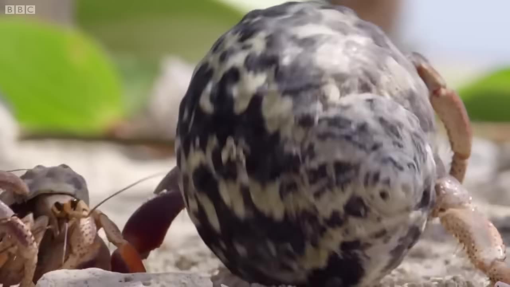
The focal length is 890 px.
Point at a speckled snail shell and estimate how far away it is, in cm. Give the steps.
Pixel: (55, 181)
Opposite edges: (20, 176), (87, 187)
Size in pixels = sqrt((87 - 20)^2 + (187 - 176)^2) = 68 px
Real size: about 1.2 cm
Depth = focal length * real size / size in pixels = 890 * 1.2 / 68 = 15.7 cm
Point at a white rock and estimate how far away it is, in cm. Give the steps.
Pixel: (120, 279)
Opposite edges: (40, 279), (210, 280)
Size in pixels = sqrt((210 - 40)^2 + (280 - 279)^2) = 170 px
Real size: about 2.4 cm
Depth = focal length * real size / size in pixels = 890 * 2.4 / 170 = 12.6 cm
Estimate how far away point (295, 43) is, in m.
0.132
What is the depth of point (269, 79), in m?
0.129
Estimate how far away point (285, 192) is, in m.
0.126
